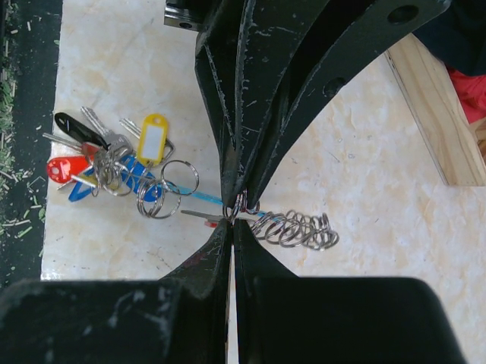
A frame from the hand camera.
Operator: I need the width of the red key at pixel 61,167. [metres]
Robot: Around 0.019 m across.
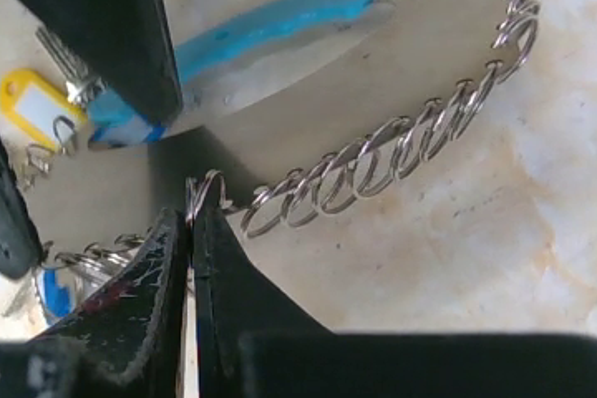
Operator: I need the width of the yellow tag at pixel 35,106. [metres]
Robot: Around 0.022 m across.
